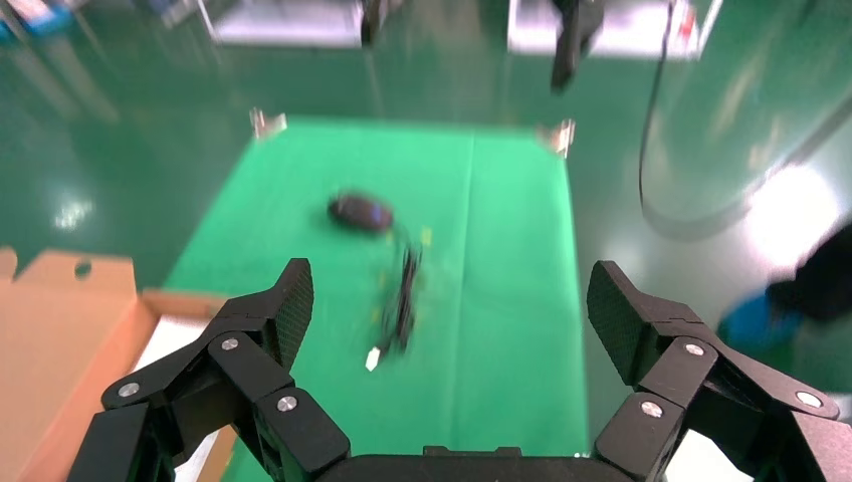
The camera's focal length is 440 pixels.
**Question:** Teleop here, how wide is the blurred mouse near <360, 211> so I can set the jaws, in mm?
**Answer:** 52

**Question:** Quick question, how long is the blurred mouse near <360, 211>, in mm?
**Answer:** 97

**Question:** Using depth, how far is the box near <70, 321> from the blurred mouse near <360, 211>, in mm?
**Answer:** 366

